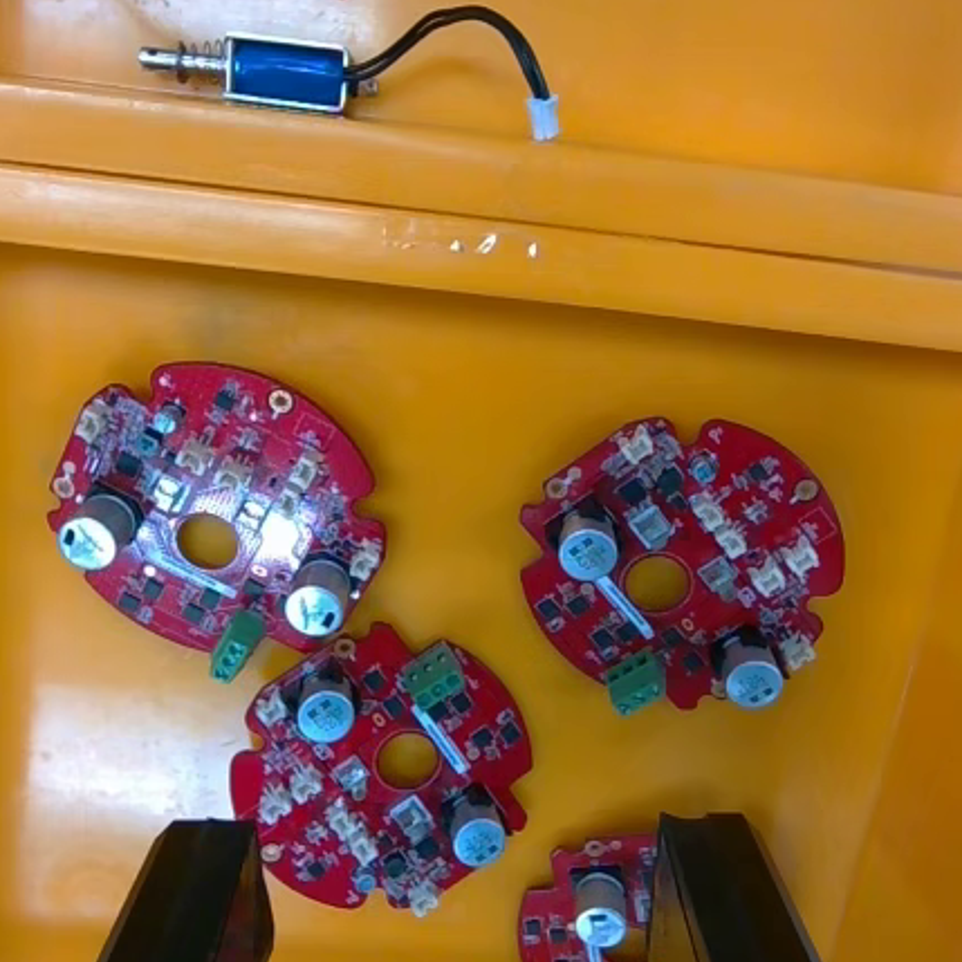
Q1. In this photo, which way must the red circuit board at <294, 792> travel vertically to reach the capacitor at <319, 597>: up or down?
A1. up

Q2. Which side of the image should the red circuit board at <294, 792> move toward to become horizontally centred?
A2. right

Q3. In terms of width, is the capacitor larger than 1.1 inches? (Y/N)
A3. N

